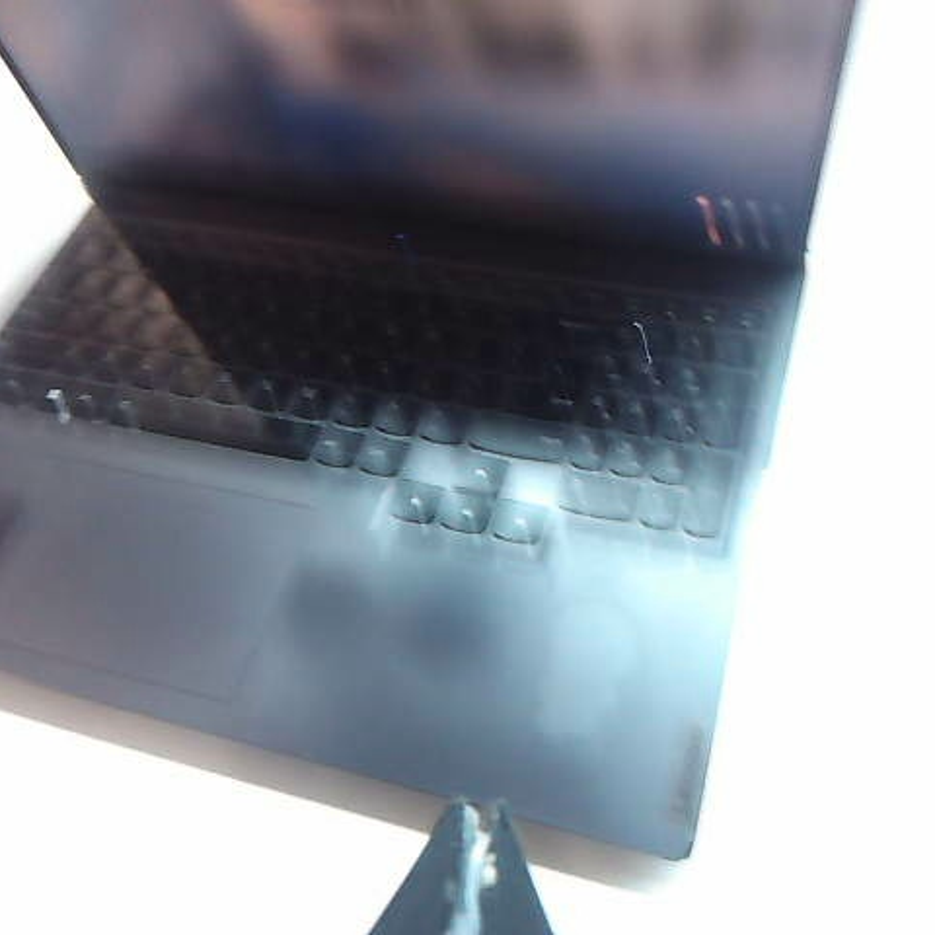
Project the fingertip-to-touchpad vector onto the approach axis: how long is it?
7.8 in.
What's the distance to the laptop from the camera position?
13.7 in.
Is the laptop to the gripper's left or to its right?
Left.
